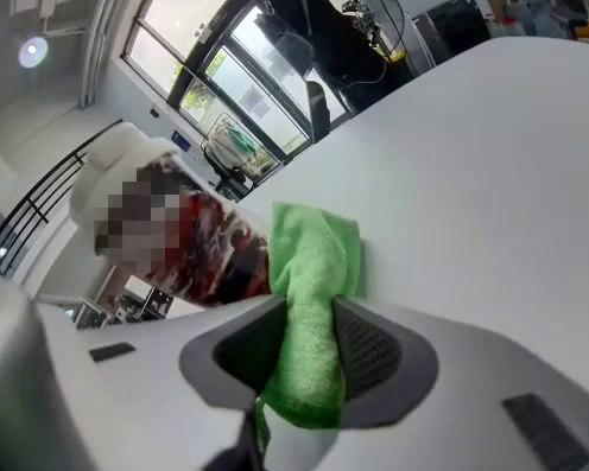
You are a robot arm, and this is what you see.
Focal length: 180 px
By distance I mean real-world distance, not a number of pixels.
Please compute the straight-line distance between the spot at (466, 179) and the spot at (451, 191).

2.1 cm

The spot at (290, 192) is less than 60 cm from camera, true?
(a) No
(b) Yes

b

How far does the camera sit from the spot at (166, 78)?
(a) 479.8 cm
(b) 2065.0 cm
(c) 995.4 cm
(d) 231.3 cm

d

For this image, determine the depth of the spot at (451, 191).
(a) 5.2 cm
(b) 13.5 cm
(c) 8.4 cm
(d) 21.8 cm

b

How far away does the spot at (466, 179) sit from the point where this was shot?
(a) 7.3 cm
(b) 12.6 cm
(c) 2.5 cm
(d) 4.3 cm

b

